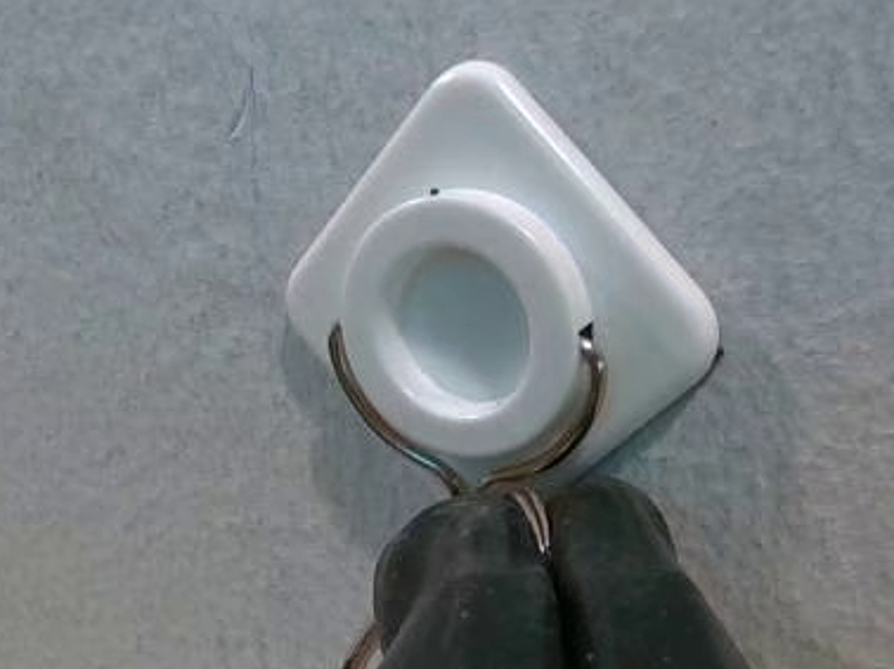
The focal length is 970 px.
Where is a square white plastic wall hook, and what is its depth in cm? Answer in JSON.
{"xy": [483, 244], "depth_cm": 9.7}
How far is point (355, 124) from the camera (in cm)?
10.8
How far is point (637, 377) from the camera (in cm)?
9.8
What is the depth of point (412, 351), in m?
0.11
